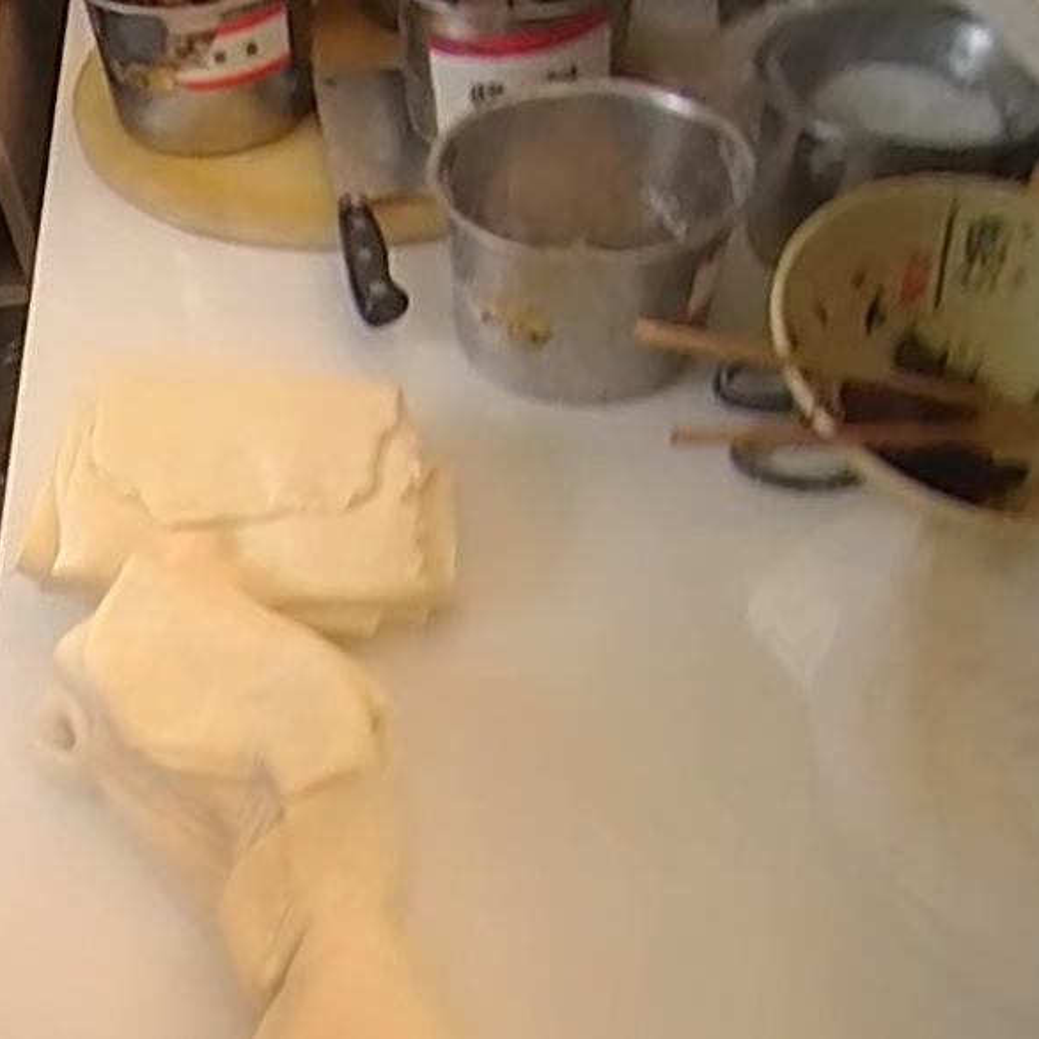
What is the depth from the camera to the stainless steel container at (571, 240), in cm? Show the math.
Opposite edges: (428, 171), (754, 171)
Actual size parallel to the image plane ≈ 17.7 cm
Size in the image = 754 - 428 = 326 px
Focal length ≈ 1150 px
Depth = focal length · actual size / size in the image = 1150 · 17.7 / 326 = 62.4 cm
